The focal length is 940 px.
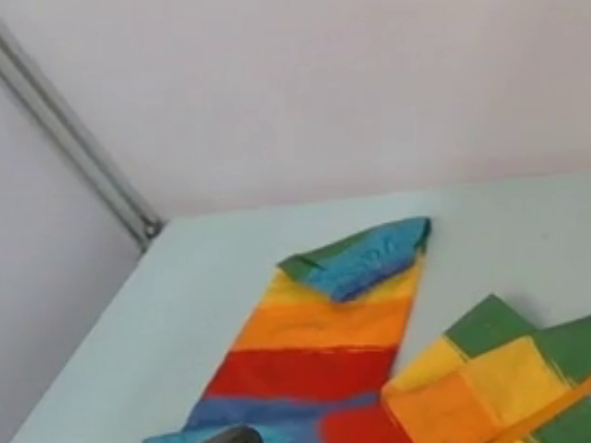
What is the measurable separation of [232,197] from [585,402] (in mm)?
599

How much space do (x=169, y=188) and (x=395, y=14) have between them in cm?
41.9

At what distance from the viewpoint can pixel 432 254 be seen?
851 millimetres

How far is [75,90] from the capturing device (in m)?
1.119

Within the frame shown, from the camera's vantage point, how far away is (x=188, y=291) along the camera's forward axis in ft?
3.307

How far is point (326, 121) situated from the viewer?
98.3 cm

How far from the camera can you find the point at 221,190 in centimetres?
113.1

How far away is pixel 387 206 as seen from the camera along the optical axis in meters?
0.951

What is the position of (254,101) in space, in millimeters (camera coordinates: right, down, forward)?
(-35, -118, 1010)

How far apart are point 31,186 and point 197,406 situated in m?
0.393

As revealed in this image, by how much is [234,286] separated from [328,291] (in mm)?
137

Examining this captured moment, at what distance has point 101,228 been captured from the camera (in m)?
1.198

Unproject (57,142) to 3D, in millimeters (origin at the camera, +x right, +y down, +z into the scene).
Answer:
(-251, -82, 1162)

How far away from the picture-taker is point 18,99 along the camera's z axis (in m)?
1.134

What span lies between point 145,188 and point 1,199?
0.158 metres

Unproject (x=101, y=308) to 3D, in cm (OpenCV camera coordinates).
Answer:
(-21.6, 10.5, 118.2)

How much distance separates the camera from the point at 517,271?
77.3 cm

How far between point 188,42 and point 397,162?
0.229m
